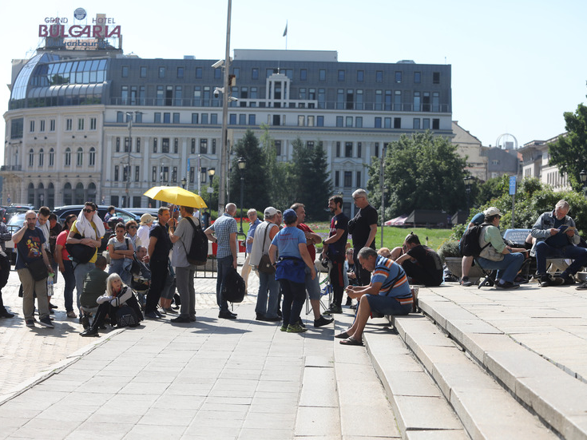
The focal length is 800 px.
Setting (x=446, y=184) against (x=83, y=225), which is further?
(x=446, y=184)

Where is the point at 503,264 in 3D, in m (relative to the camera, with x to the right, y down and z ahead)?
(3.42, 0.73, 13.05)

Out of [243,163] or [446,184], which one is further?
[446,184]

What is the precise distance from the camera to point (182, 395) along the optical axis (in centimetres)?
707

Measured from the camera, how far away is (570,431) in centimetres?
399

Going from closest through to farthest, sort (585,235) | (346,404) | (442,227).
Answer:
(346,404)
(585,235)
(442,227)

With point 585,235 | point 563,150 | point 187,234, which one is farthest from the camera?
point 563,150

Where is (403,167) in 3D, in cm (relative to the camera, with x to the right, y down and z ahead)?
(1089, -521, 7922)

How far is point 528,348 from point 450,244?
35.3ft

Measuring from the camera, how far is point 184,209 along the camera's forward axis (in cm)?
1242

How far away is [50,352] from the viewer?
9.76 metres

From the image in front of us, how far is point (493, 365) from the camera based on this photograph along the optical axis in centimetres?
587

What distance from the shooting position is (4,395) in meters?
6.83

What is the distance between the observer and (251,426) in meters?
6.07

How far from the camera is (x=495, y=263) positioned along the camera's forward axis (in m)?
13.1

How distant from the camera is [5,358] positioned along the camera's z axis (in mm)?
9269

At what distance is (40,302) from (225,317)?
287cm

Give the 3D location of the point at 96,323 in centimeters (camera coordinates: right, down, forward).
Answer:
(-275, 144, 1113)

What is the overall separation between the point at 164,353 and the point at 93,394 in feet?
7.49

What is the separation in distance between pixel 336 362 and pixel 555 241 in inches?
244

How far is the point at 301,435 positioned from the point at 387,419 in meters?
0.73

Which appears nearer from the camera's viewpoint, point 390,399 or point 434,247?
point 390,399

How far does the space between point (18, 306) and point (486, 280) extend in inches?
331
